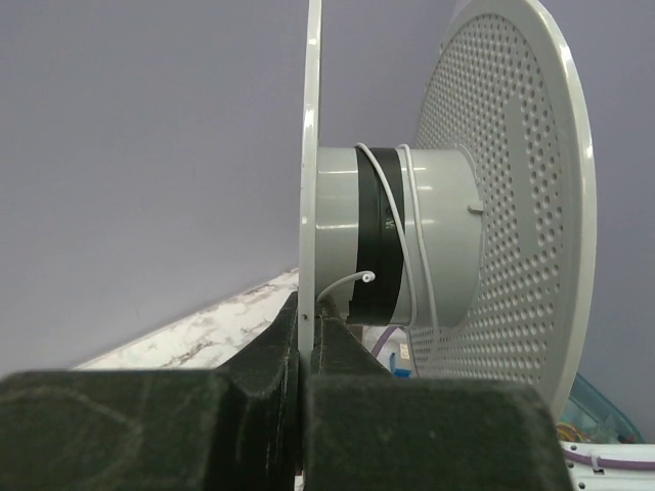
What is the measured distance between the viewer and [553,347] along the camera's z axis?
10.2cm

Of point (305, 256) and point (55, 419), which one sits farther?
point (305, 256)

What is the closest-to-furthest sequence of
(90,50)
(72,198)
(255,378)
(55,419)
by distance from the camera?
(55,419), (255,378), (90,50), (72,198)

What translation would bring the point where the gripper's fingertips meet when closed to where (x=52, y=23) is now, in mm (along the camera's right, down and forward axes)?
(-274, -249, 252)

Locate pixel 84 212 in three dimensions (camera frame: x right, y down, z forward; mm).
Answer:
(-338, -52, 547)

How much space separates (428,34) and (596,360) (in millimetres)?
720

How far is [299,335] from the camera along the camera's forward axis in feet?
0.318

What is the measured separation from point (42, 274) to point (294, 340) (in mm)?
617

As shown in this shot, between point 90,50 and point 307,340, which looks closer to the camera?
point 307,340

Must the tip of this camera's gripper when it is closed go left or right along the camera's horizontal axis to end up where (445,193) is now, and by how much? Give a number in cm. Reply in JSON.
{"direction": "right", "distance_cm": 4.9}

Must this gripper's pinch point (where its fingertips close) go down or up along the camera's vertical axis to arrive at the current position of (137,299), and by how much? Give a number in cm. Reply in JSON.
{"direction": "down", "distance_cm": 6.9}

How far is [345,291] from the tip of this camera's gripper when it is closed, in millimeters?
13

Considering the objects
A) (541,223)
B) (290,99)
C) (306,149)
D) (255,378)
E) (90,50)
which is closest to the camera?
(255,378)

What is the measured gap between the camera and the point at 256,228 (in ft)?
2.620

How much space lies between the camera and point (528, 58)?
0.118 metres

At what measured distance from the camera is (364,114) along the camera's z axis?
2.574 feet

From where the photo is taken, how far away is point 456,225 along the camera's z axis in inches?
5.71

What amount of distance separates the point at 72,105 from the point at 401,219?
18.70 inches

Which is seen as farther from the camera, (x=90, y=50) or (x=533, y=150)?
(x=90, y=50)

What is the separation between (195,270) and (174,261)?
5.8 cm

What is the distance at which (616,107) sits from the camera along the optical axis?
608 millimetres

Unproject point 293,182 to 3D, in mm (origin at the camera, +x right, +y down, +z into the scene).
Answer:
(-72, -132, 782)

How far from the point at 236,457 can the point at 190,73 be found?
0.569 metres

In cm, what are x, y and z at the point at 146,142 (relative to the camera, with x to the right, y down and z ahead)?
(-25.1, -14.7, 54.4)

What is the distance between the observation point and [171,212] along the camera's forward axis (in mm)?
642

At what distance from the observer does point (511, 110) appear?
0.127 meters

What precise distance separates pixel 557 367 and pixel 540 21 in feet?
0.309
